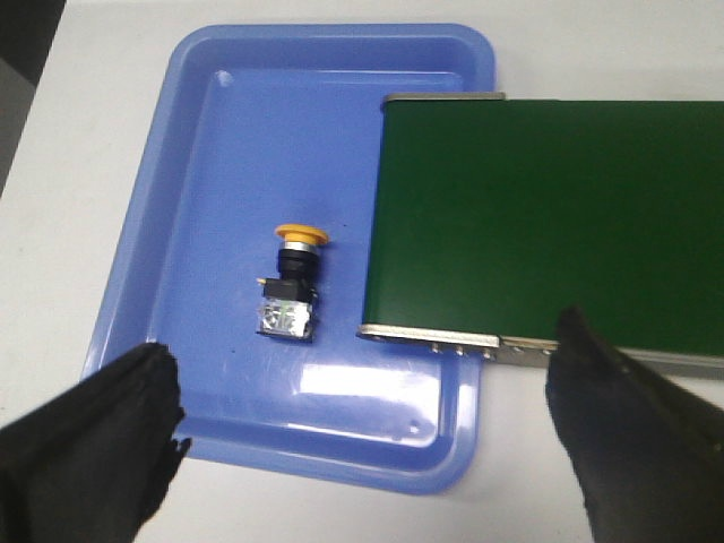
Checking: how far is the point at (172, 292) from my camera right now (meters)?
0.412 m
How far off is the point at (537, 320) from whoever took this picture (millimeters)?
301 mm
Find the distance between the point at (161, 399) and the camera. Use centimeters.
10.2 cm
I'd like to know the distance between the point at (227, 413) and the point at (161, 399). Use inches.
11.6 in
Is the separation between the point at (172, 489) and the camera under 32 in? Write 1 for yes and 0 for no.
1
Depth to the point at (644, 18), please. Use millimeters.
432 mm
